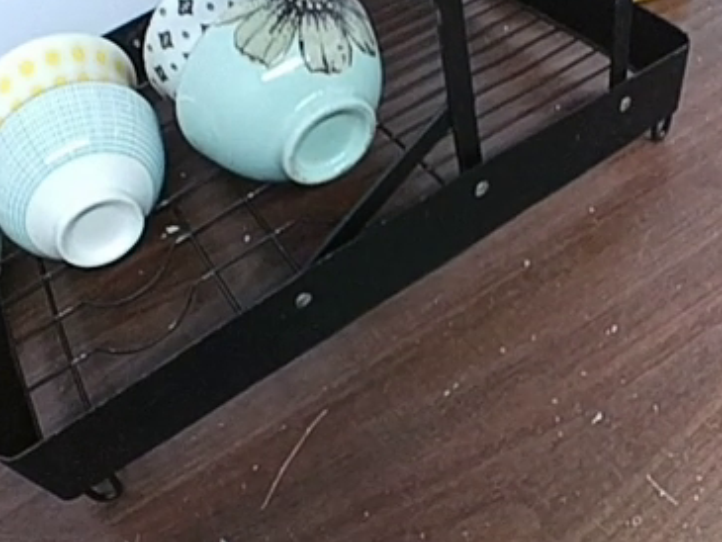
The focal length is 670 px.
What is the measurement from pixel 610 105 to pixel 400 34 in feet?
0.68

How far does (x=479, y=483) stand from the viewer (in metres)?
0.27

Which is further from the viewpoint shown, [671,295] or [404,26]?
[404,26]

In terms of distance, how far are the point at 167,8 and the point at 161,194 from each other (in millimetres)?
115

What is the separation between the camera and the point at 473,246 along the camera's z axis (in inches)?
13.66

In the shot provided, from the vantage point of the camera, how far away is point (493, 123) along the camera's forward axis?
383mm

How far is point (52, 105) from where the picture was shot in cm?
31.6

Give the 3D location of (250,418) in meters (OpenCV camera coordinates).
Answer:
(-0.054, 0.070, 0.314)

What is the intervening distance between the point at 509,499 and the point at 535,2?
0.33 m

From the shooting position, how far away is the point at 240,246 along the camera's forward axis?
37.0 centimetres

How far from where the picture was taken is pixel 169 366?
26.3 centimetres

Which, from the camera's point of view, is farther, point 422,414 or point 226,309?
point 226,309

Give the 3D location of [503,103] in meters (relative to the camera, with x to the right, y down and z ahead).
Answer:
(0.086, -0.103, 0.394)

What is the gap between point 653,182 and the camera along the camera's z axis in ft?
1.14

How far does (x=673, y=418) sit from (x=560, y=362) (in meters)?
0.06

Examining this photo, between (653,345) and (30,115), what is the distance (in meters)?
0.33

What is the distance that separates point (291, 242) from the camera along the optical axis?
365 mm

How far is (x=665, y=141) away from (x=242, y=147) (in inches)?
9.65

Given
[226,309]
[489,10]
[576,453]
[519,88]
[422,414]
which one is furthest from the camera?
[489,10]

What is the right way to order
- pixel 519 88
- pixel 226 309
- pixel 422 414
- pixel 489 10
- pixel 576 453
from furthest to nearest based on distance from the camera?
pixel 489 10
pixel 519 88
pixel 226 309
pixel 422 414
pixel 576 453

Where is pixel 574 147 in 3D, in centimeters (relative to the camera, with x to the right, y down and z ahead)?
(10.6, -6.2, 31.7)

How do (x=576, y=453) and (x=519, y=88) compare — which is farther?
(x=519, y=88)

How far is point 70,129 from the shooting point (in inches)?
12.43
